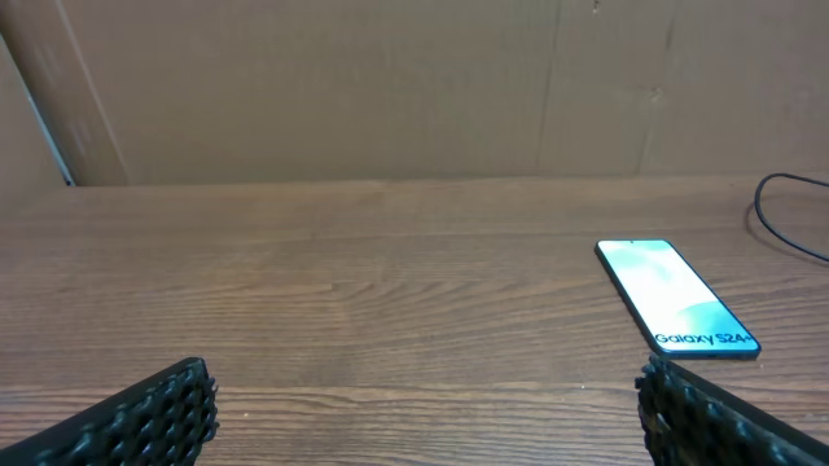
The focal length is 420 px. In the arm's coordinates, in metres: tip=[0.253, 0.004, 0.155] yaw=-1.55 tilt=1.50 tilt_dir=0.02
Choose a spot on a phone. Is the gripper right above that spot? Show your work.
Phone: pixel (689, 324)
Where the gripper would land: below the picture
Gap right in the picture ~ 0.215 m
Gap up in the picture ~ 0.188 m
Picture right, in the arm's axes = (cos(yaw), sin(yaw)) = (cos(-1.55), sin(-1.55)) = (0.021, -1.000)
Picture up, in the arm's axes = (-sin(yaw), cos(yaw)) = (1.000, 0.021)
Move = gap right * picture right + gap up * picture up = 0.215 * (0.021, -1.000) + 0.188 * (1.000, 0.021) = (0.193, -0.211) m
Goal = tip + move = (0.253, 0.004) + (0.193, -0.211) = (0.446, -0.207) m
Distance to move = sqrt(0.193**2 + (-0.211)**2) = 0.286 m
Lined up (within 0.02 m)? 0.286 >= 0.02, so no
